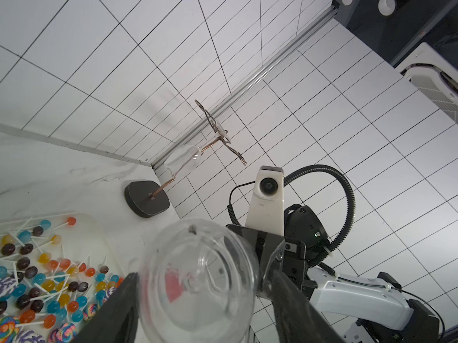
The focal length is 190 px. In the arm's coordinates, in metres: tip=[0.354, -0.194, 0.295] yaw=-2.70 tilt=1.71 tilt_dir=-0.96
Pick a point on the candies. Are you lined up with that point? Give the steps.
Candies: at (34, 292)
Going straight down, the gripper lands: below the image
Gap right in the image ≈ -0.041 m
Gap up in the image ≈ 0.131 m
Image right, in the arm's axes = (cos(yaw), sin(yaw)) = (cos(-2.70), sin(-2.70)) = (-0.904, -0.427)
Image up, in the arm's axes = (-sin(yaw), cos(yaw)) = (0.427, -0.904)
Move = gap right × image right + gap up × image up = -0.041 × (-0.904, -0.427) + 0.131 × (0.427, -0.904) = (0.093, -0.101) m
Target = tip + move = (0.354, -0.194) + (0.093, -0.101) = (0.447, -0.295) m
Length of the move = √(0.093² + (-0.101)²) = 0.137 m
Lined up (within 0.02 m)? 0.137 ≥ 0.02, so no
